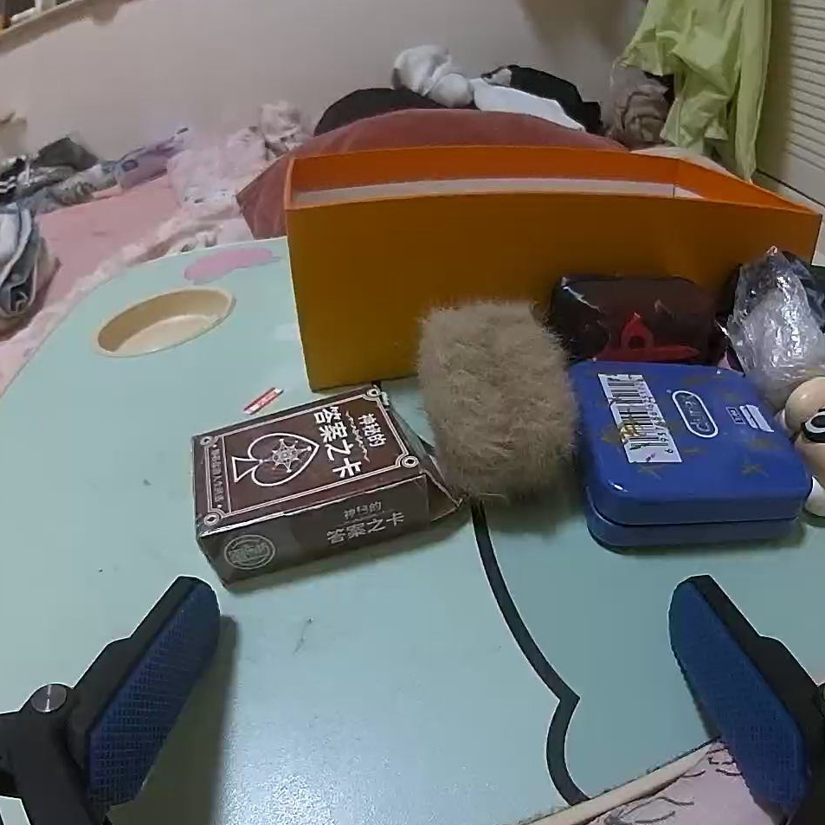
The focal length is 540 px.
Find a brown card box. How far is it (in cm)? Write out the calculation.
Pixel: (317, 480)
Edges: (195, 514), (424, 449)
Span in pixels = sqrt((424 - 195)**2 + (514 - 449)**2) = 238 px
Physical span ~ 5.6 cm
Depth = focal length * physical span / span in pixels = 540 * 5.6 / 238 = 12.7 cm
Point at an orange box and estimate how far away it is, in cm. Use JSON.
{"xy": [389, 233], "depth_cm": 15.2}
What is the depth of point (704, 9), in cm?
71.6
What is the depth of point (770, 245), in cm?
18.4
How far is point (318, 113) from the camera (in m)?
1.150
